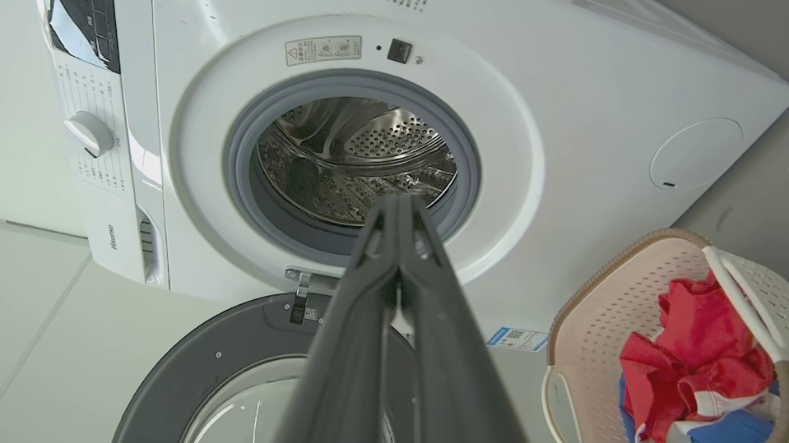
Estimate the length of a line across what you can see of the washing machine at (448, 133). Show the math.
Physical size ≈ 88.6 cm
Edge pixels: (79, 191), (784, 81)
Apparent size = √((784 - 79)² + (191 - 81)²) = 714 px
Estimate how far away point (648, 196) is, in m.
0.54
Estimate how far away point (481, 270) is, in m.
0.64
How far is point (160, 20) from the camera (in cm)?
38.9
